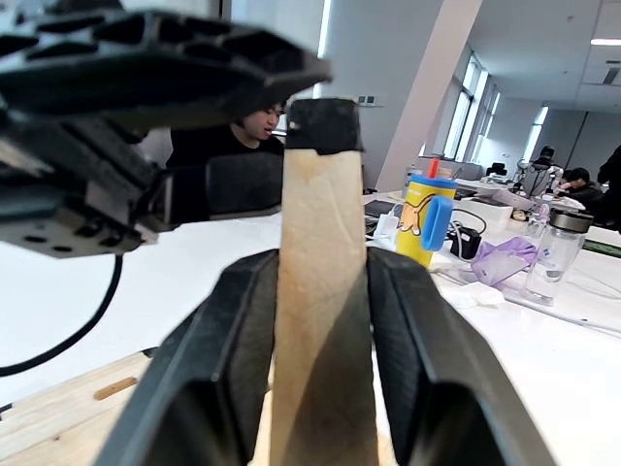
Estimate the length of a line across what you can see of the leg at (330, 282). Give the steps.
True span ~ 2.6 cm
Edges: (277, 282), (367, 282)
Apparent span = 367 - 277 = 90 px
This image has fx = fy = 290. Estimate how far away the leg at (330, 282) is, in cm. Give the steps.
Distance from the camera = focal length * true span / apparent span = 290 * 2.6 / 90 = 8.4 cm
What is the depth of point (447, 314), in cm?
6.2
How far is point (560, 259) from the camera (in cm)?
56.3
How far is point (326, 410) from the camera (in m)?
0.08
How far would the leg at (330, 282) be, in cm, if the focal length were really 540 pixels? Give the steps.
Distance from the camera = focal length * true span / apparent span = 540 * 2.6 / 90 = 15.6 cm
